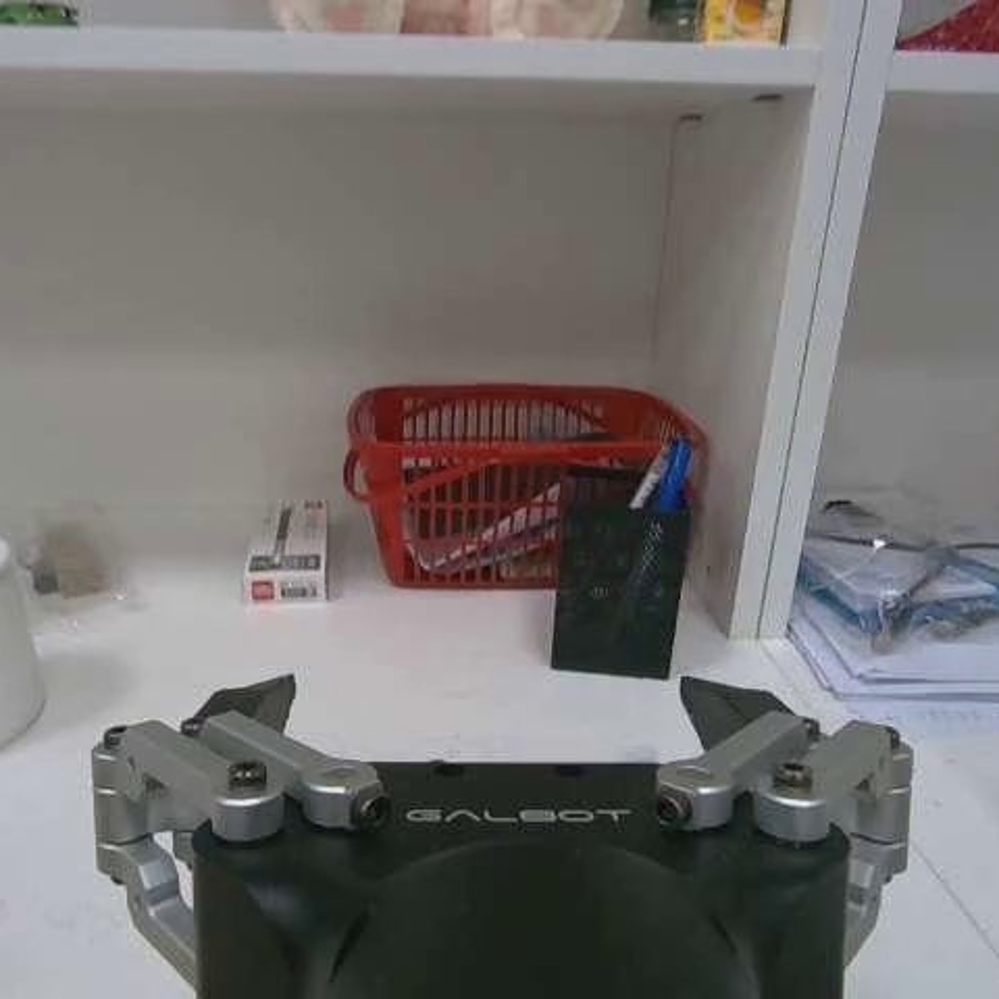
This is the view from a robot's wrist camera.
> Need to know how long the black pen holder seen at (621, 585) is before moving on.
Approx. 13.0 cm.
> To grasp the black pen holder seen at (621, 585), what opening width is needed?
Approx. 7.0 cm.
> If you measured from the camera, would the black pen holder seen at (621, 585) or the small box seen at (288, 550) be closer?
The black pen holder.
